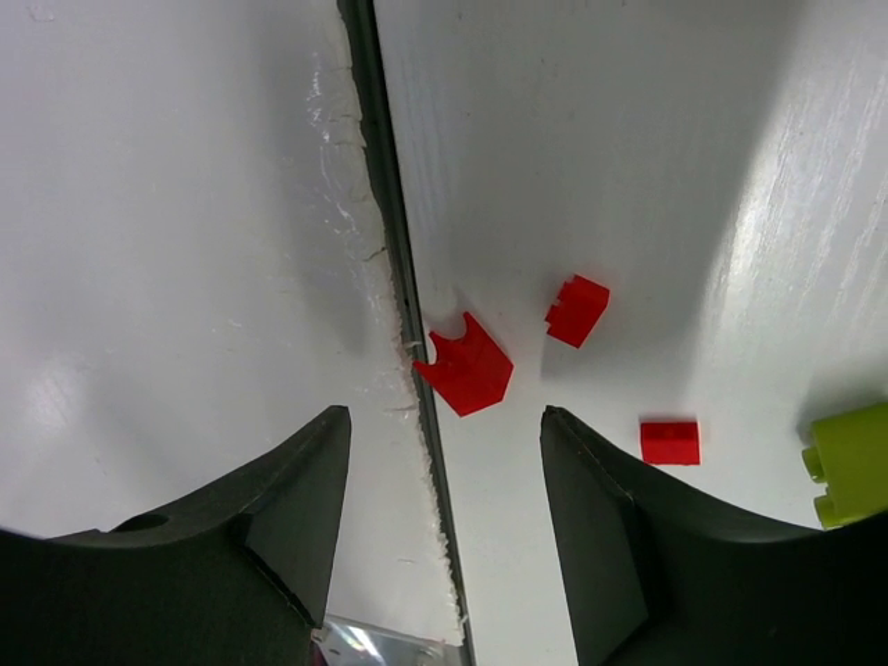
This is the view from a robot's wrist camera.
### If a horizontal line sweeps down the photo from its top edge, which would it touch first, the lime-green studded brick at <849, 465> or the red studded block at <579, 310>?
the red studded block

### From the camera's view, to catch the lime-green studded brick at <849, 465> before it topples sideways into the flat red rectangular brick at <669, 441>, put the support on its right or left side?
left

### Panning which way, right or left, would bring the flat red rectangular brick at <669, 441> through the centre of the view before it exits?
right

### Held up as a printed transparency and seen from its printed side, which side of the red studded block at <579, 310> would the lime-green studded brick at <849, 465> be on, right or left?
right

